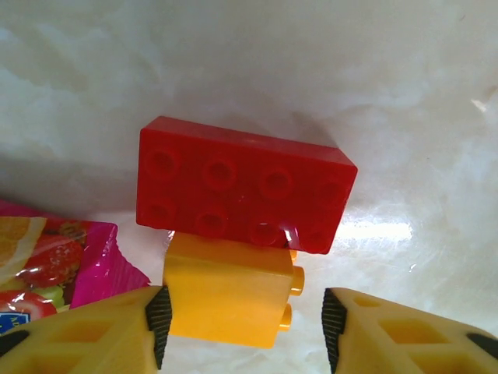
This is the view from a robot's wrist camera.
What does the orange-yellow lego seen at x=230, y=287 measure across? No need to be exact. Around 4 centimeters
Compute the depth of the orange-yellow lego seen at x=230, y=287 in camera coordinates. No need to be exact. Around 9 centimeters
